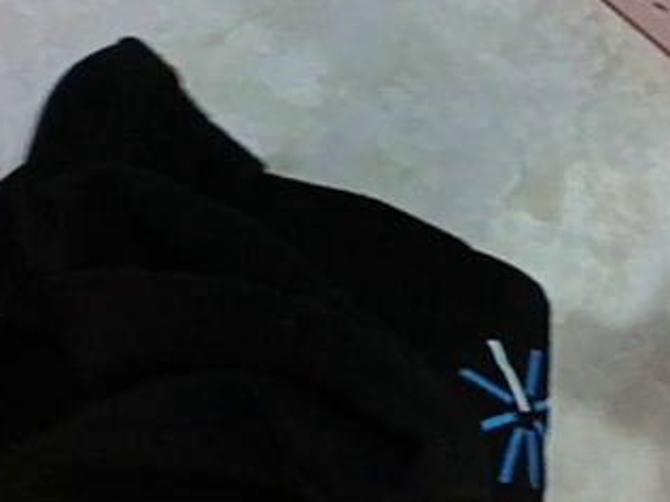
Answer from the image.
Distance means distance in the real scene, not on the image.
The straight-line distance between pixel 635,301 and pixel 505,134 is 101 mm.
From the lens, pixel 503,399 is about 229 mm away.
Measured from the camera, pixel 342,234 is 258 mm away.
